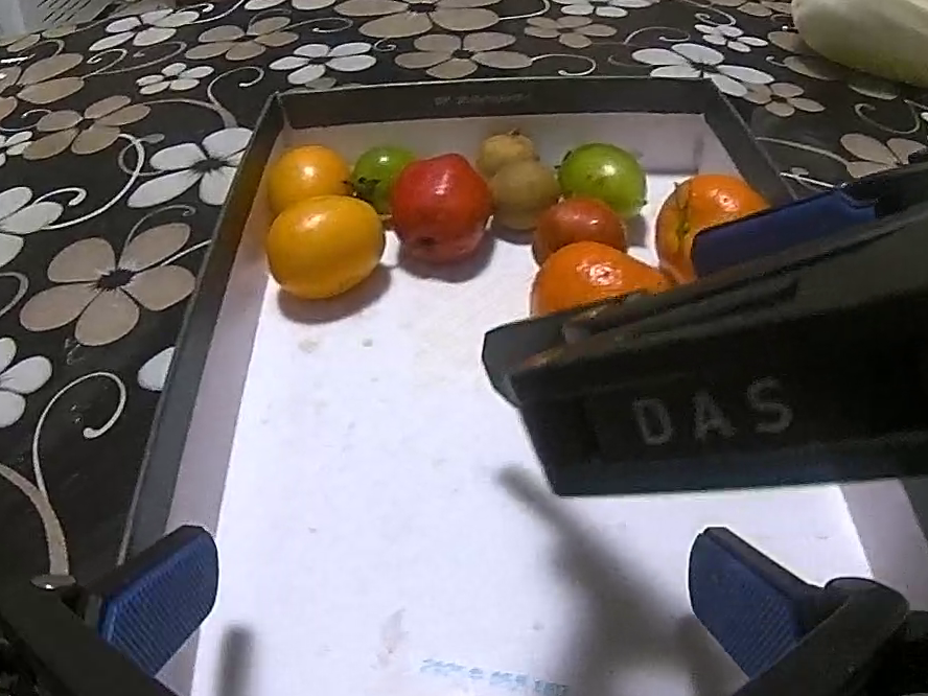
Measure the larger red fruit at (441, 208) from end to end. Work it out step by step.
Actual size: about 3.5 cm
Opposite edges: (431, 159), (453, 262)
Size in pixels = sqrt((453 - 431)^2 + (262 - 159)^2) = 105 px
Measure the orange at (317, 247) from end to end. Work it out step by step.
Actual size: about 3.8 cm
Opposite edges: (268, 257), (384, 236)
Size in pixels = sqrt((384 - 268)^2 + (257 - 236)^2) = 118 px
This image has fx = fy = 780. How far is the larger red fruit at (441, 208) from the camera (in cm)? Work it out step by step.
Distance = focal length * actual size / size in pixels = 780 * 3.5 / 105 = 26.0 cm
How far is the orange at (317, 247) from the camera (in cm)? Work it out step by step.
Distance = focal length * actual size / size in pixels = 780 * 3.8 / 118 = 25.1 cm
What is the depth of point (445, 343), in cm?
24.1
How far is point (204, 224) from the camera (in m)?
0.299
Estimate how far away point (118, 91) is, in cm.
40.3
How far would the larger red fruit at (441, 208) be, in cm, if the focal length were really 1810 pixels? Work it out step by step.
Distance = focal length * actual size / size in pixels = 1810 * 3.5 / 105 = 60.3 cm
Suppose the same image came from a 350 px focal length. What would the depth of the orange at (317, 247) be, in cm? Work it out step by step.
Distance = focal length * actual size / size in pixels = 350 * 3.8 / 118 = 11.3 cm
